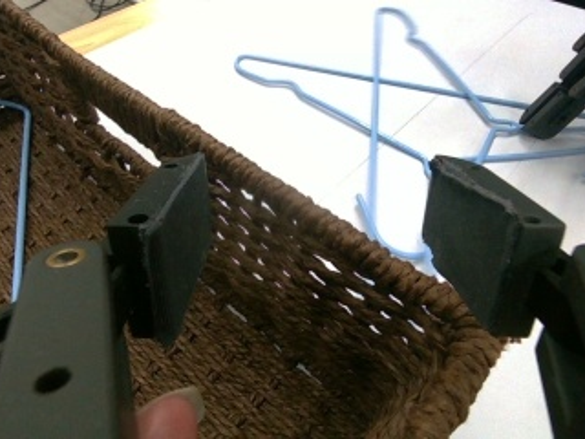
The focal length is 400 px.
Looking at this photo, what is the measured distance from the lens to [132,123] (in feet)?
0.611

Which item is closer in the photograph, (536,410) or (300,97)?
(536,410)

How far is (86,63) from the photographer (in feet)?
0.637

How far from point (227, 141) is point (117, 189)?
0.097m

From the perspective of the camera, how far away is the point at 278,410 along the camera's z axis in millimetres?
196

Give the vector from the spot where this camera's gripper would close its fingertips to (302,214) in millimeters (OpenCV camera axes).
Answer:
(-1, 3, 24)

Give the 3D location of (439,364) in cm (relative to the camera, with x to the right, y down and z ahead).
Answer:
(4.0, 4.0, 10.8)

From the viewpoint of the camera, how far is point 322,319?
0.160 meters

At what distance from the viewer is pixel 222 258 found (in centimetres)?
19.5

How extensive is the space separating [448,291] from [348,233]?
3.3cm

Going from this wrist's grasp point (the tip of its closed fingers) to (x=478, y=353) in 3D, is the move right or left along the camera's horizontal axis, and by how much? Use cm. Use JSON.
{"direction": "right", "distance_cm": 4.2}

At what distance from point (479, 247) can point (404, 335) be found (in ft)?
0.170

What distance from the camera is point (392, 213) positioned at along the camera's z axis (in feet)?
0.917

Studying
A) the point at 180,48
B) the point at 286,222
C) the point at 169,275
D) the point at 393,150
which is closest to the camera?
the point at 169,275

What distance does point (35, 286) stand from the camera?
6.7 cm

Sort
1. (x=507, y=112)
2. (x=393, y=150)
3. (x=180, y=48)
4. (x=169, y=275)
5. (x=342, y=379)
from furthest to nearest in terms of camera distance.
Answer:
1. (x=180, y=48)
2. (x=507, y=112)
3. (x=393, y=150)
4. (x=342, y=379)
5. (x=169, y=275)

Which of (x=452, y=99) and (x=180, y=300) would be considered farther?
(x=452, y=99)

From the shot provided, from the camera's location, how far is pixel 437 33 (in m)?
0.436

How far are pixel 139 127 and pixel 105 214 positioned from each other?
0.363 ft

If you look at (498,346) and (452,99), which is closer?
(498,346)

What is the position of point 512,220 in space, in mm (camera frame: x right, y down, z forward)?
(43, 0, 78)

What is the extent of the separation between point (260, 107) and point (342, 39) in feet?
0.477

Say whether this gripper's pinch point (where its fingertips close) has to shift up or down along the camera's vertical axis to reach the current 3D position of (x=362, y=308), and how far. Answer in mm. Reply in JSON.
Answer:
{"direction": "down", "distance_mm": 35}

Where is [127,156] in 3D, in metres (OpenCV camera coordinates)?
(-0.094, -0.036, 0.224)

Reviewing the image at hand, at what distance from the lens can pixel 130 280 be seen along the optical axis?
0.260 feet

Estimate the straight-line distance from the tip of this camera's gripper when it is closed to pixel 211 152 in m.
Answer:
0.061

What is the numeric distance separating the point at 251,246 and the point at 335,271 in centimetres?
4.6
